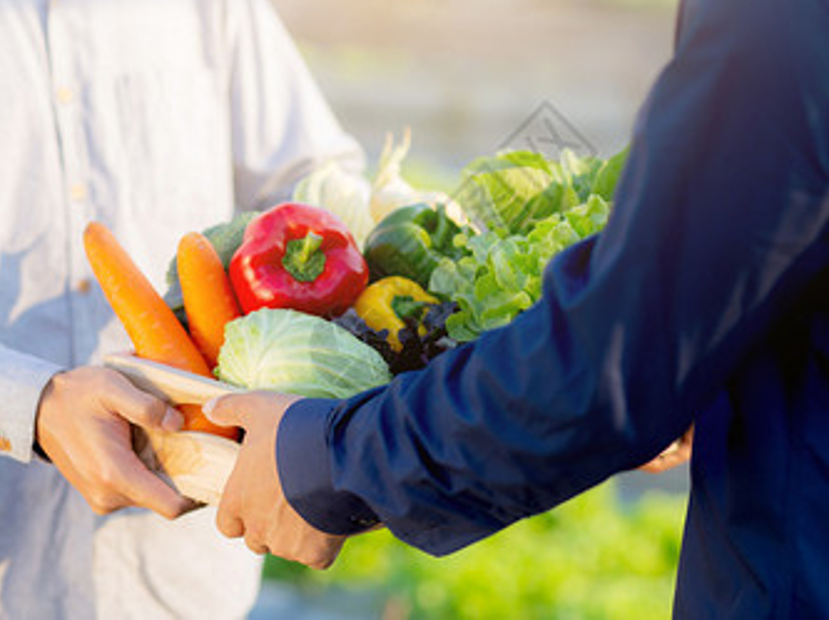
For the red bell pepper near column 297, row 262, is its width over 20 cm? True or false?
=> False
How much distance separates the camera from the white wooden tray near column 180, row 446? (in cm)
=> 113.7
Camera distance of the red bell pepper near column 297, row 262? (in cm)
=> 120.0
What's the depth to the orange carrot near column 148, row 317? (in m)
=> 1.190
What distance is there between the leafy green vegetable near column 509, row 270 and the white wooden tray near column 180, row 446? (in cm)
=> 24.6
